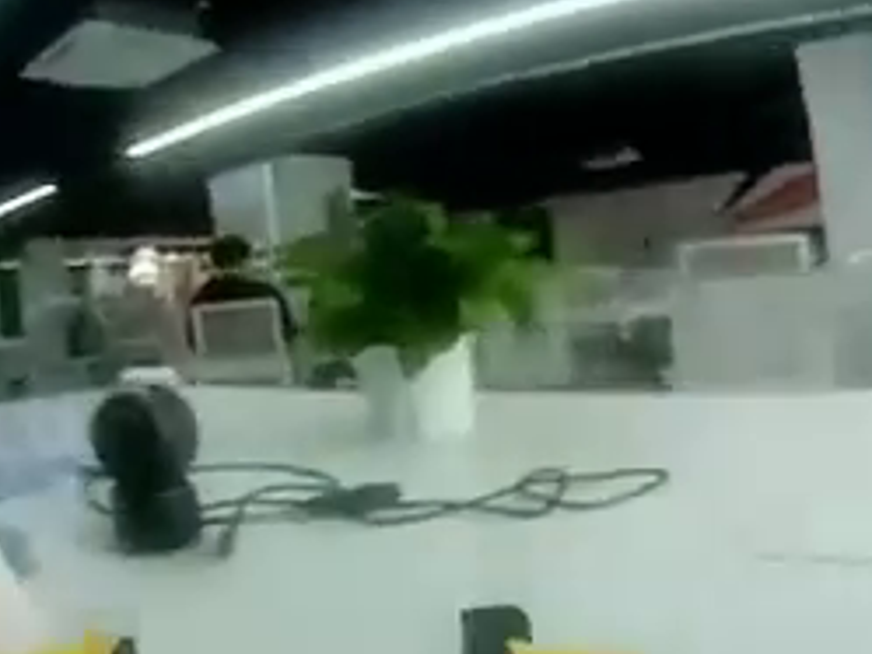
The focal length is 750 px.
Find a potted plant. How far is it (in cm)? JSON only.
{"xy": [414, 274], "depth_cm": 87.6}
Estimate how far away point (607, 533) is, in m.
0.52
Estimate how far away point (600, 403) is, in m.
1.04
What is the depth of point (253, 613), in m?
0.45
